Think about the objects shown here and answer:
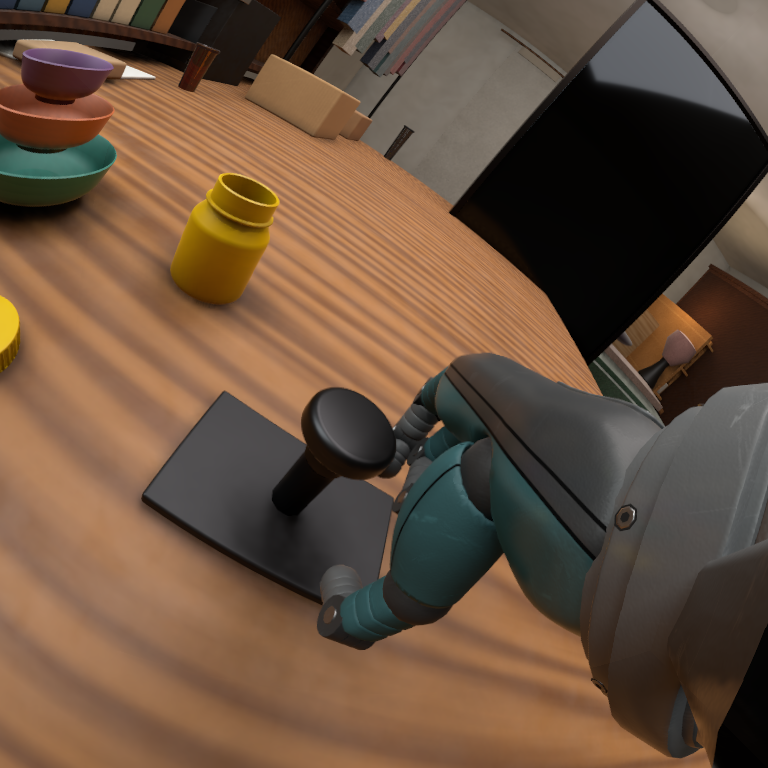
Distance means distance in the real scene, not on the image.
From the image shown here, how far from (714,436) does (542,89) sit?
5471 millimetres

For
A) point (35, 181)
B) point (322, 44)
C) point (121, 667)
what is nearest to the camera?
point (121, 667)

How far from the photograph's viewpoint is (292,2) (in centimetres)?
133.2

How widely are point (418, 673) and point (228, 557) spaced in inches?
4.77

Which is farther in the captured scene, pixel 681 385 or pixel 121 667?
pixel 681 385

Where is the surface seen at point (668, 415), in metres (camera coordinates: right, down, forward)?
(2.960, 0.328, 3.356)

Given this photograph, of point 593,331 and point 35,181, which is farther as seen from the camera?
point 593,331

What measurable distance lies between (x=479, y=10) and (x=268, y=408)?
582.4 centimetres

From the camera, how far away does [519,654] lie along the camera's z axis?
22.2 cm

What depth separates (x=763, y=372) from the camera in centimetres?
242.9

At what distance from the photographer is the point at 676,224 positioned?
4.427 feet

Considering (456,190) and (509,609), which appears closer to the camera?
(509,609)

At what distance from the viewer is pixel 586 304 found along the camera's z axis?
1652mm

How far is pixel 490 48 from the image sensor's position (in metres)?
3.608

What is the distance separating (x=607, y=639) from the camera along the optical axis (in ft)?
0.135

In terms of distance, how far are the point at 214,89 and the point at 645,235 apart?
70.59 inches

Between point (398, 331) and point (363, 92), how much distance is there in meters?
5.330

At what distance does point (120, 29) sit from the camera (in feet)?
1.773

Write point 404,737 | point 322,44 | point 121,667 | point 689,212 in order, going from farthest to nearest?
1. point 322,44
2. point 689,212
3. point 404,737
4. point 121,667

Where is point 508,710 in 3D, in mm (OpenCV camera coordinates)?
(80, 209, 182)

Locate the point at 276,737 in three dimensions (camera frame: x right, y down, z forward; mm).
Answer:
(-46, 151, 116)

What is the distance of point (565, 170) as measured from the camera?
53.42 inches

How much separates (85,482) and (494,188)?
1.684 metres
